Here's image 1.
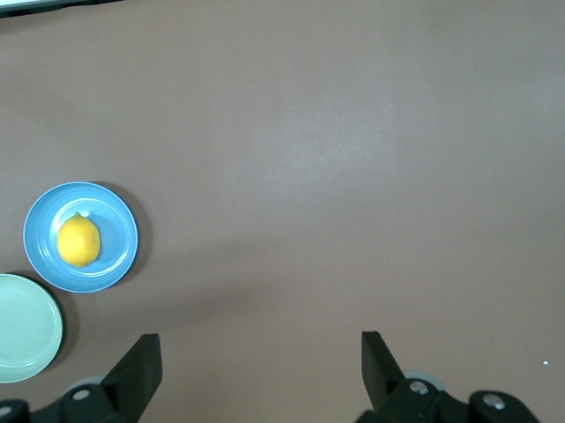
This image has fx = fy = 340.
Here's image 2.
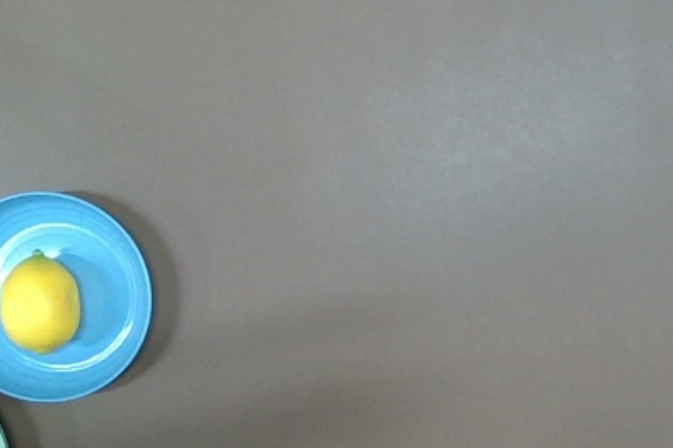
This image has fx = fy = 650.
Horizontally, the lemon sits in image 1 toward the left.
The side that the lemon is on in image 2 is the left.
